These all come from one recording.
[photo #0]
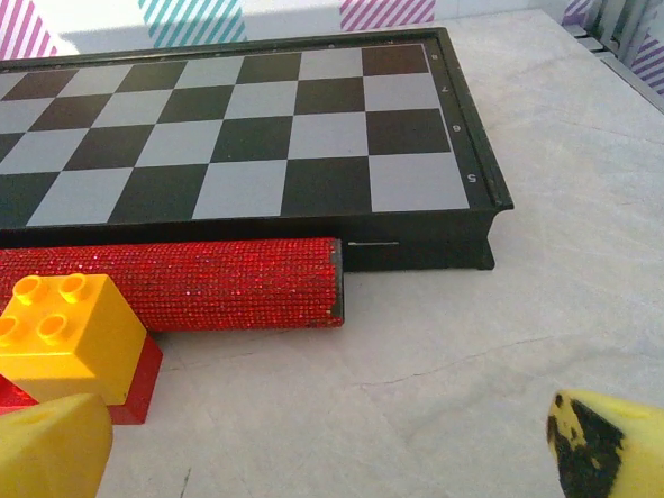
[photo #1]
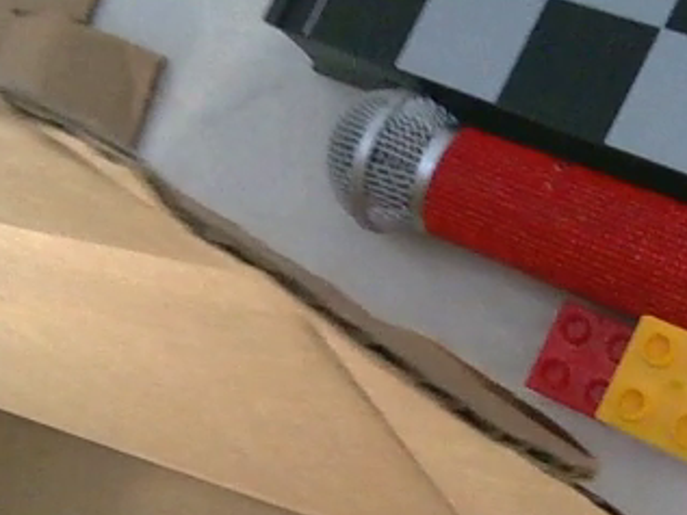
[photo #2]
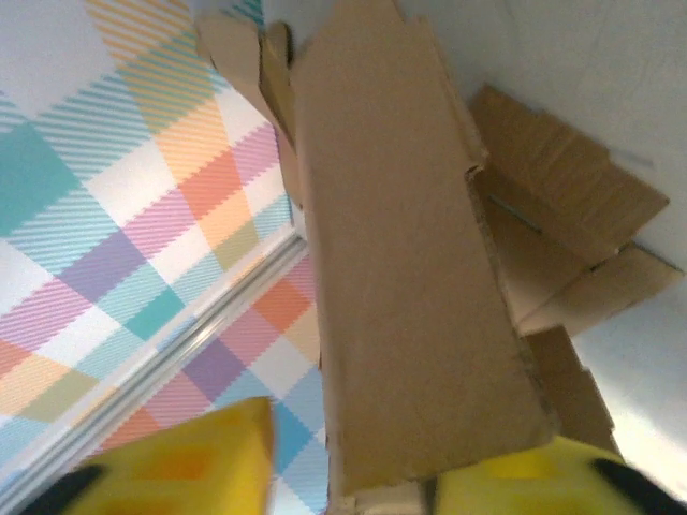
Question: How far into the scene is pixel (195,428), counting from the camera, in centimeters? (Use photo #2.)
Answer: Somewhere near 7.6 cm.

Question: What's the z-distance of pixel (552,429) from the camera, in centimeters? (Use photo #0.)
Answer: Roughly 9.4 cm.

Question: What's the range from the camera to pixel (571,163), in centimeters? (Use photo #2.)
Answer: Maybe 30.4 cm.

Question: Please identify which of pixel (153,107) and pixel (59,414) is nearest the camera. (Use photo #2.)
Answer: Pixel (153,107) is closer.

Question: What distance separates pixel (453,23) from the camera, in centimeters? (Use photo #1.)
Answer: Approximately 29.3 cm.

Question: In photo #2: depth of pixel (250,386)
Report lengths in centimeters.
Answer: Roughly 77.3 cm.

